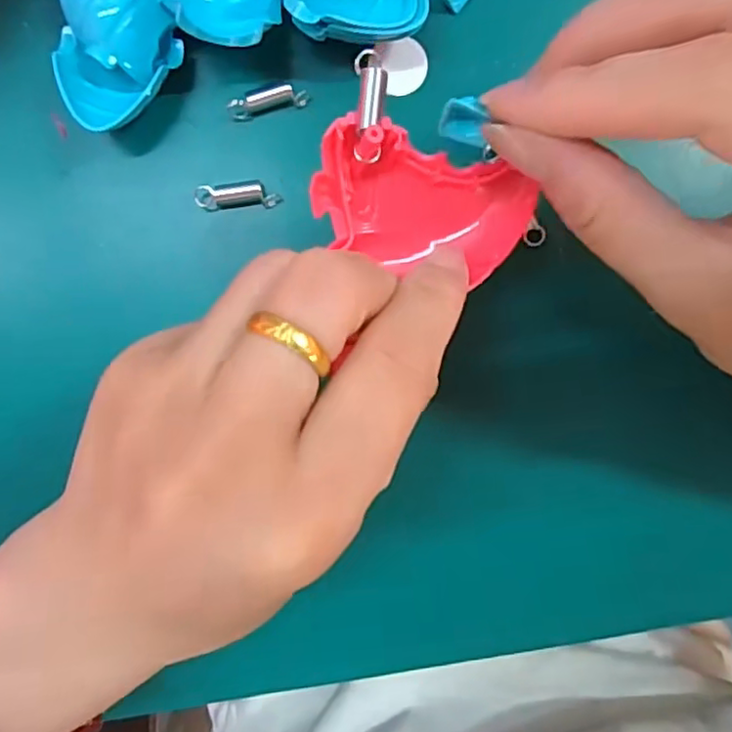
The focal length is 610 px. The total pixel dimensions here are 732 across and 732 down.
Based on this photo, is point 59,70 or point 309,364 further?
point 59,70

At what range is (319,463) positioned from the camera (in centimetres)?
11.6

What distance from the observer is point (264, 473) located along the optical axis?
0.11m

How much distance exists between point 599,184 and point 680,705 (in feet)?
0.81

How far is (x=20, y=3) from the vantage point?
19.5cm

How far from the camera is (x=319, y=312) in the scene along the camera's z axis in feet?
0.39

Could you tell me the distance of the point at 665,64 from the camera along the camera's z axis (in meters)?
0.11

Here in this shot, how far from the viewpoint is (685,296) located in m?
0.14

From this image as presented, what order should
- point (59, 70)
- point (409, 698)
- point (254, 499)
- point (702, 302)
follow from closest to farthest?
point (254, 499)
point (702, 302)
point (59, 70)
point (409, 698)

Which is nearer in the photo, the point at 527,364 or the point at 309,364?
the point at 309,364

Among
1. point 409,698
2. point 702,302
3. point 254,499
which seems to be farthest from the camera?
point 409,698

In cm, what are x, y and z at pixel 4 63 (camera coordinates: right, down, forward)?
(-12.4, -10.5, 20.0)

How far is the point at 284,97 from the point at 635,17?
0.12 metres

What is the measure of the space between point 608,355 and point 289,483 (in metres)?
0.13

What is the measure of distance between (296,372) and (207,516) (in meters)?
0.03

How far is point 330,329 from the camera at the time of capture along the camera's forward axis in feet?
0.40

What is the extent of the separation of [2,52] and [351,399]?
0.601 feet

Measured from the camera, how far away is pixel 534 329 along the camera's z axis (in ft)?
0.67

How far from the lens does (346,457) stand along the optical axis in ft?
0.39

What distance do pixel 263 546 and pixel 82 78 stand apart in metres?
0.17

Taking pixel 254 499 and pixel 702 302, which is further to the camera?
pixel 702 302

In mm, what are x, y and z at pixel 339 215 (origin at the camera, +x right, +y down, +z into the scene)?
(-8, -42, 165)

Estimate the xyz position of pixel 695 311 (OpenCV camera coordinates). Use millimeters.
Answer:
(73, -13, 139)
